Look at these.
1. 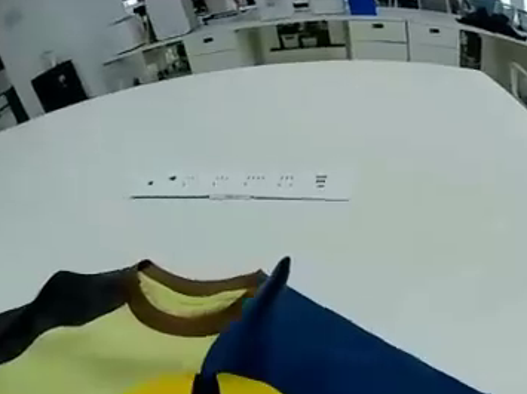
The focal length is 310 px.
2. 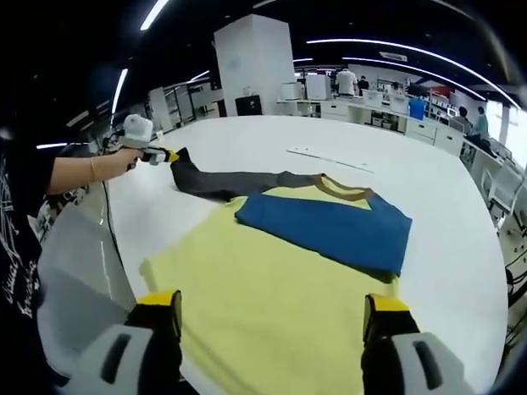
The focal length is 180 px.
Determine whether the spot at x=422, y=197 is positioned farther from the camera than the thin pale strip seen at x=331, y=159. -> no
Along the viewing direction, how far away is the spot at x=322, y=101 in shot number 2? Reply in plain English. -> Roughly 208.8 cm.
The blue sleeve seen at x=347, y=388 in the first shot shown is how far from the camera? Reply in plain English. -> I'd estimate 17.8 cm.
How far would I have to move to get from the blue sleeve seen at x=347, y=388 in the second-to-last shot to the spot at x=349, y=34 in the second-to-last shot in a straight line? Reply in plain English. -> My estimate is 211.9 cm.
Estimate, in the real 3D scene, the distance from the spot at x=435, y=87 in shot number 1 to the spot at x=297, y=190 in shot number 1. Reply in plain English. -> Best guess: 48.6 cm.
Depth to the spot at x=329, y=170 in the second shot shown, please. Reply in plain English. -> The camera is 43.8 cm from the spot at x=329, y=170 in the second shot shown.
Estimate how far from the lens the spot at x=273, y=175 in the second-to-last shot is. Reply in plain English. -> I'd estimate 39.9 cm.
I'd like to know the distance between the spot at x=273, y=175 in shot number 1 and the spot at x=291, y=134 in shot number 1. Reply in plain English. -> Roughly 11.7 cm in a straight line.
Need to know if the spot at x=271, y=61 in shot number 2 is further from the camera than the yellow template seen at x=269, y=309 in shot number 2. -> yes
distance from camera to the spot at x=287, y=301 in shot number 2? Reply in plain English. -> About 19.1 cm.
